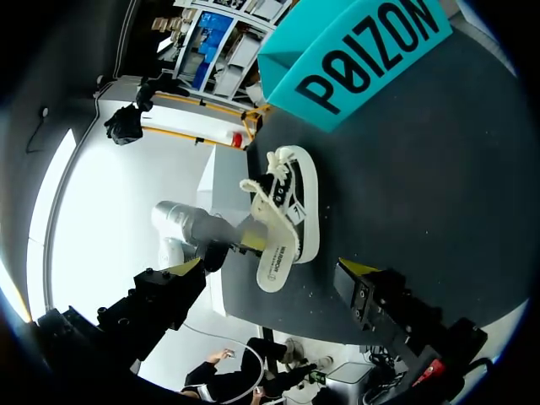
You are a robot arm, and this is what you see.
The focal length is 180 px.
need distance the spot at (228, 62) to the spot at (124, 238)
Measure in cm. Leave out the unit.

218.7

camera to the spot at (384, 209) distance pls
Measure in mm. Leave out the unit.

224

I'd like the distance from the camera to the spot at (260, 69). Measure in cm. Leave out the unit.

32.6

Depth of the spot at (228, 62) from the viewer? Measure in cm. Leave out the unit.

159.2

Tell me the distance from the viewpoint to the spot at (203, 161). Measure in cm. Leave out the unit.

194.5

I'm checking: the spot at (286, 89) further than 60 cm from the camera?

nope

